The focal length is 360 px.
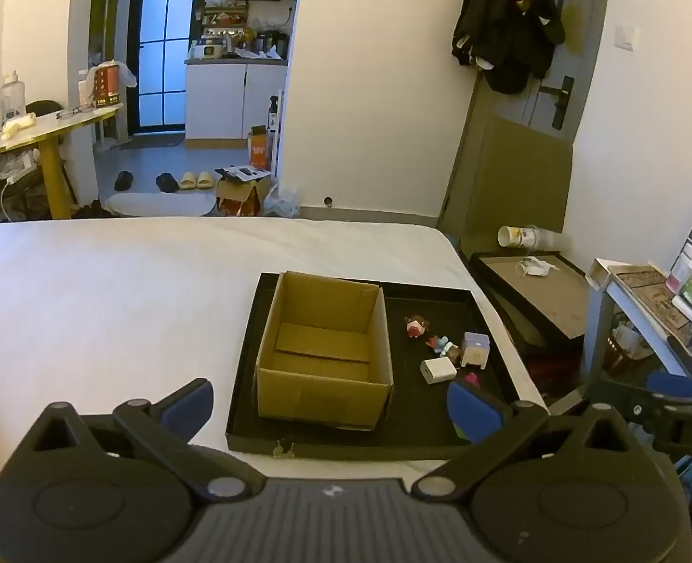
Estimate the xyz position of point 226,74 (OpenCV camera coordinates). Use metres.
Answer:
(-0.886, -1.580, 2.289)

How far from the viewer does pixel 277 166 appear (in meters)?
1.736

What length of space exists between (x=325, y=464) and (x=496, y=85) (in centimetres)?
150.5

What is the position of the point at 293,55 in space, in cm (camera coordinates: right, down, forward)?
(-22.4, -102.0, 137.6)

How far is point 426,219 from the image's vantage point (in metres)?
1.985

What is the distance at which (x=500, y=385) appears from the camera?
52.1cm

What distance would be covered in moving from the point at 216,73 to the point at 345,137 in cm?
144.3

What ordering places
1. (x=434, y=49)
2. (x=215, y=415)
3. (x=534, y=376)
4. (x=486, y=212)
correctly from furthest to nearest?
1. (x=434, y=49)
2. (x=486, y=212)
3. (x=534, y=376)
4. (x=215, y=415)

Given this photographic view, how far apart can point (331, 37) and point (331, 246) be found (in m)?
1.158

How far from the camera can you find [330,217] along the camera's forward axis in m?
1.806

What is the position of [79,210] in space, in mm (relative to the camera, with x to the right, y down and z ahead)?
(-1382, -390, 1475)

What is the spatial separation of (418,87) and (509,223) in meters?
0.941

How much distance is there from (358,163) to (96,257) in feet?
4.518

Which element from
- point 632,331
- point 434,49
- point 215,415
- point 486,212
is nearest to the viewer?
point 215,415

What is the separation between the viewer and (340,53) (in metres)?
1.399

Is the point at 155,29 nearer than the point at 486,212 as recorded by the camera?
No

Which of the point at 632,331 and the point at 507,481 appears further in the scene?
the point at 632,331

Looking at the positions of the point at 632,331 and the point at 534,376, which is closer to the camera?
the point at 632,331

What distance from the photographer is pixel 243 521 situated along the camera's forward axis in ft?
0.154

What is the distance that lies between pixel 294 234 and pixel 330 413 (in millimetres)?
500

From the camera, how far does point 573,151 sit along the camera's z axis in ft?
3.174

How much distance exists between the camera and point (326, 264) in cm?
73.4

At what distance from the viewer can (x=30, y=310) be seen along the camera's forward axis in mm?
475
